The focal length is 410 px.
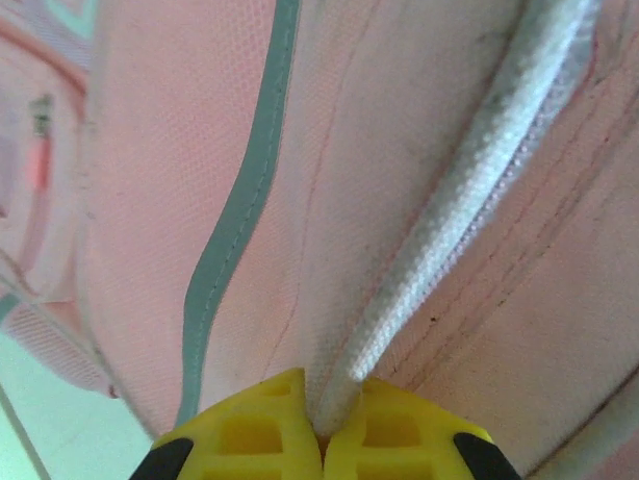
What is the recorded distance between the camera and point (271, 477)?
0.059 m

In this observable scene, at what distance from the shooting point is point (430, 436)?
64mm

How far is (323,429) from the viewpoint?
6.7cm

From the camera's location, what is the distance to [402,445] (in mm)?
71

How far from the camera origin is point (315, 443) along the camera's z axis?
0.063 metres

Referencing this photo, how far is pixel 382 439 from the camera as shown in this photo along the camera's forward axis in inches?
2.85

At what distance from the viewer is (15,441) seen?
383 mm

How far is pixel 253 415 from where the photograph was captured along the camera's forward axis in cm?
7.2

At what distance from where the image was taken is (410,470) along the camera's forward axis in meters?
0.059
